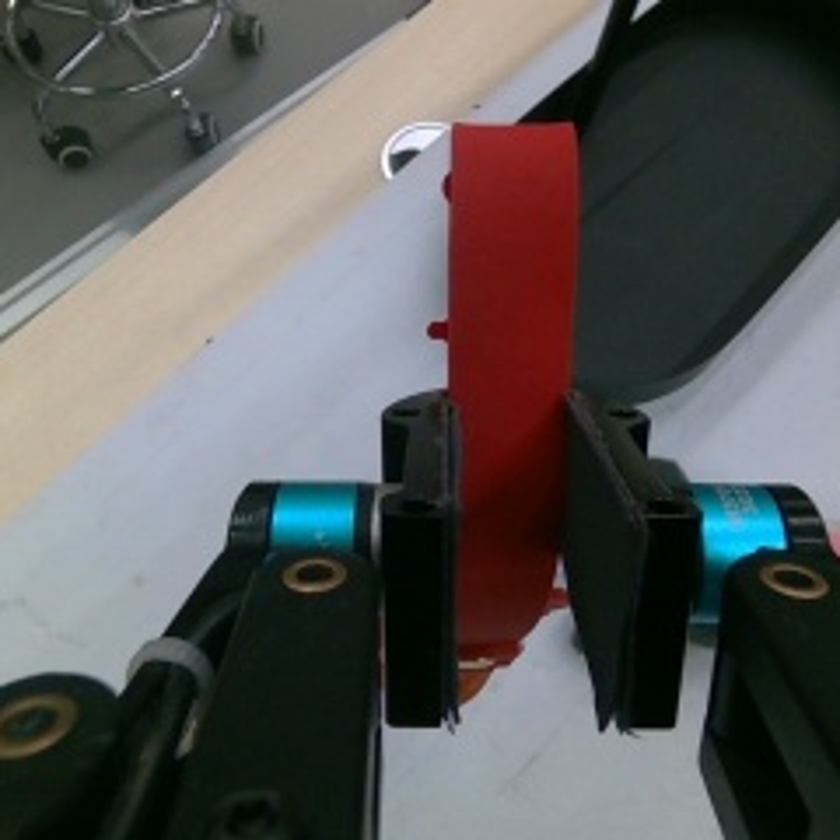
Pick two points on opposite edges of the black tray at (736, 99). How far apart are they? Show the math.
Actual size ≈ 15.4 cm
Opposite edges: (574, 77), (796, 265)
Apparent size = √((796 - 574)² + (265 - 77)²) = 291 px
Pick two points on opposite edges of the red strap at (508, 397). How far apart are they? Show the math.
Actual size ≈ 1.5 cm
Opposite edges: (453, 397), (561, 397)
Apparent size = 561 - 453 = 108 px
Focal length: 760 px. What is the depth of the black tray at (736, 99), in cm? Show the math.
Distance = focal length · actual size / apparent size = 760 · 15.4 / 291 = 40.2 cm
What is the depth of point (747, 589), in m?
0.07
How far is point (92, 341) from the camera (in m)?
0.40
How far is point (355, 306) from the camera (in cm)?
38.6
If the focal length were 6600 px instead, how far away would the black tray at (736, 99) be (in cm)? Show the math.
Distance = focal length · actual size / apparent size = 6600 · 15.4 / 291 = 349.3 cm
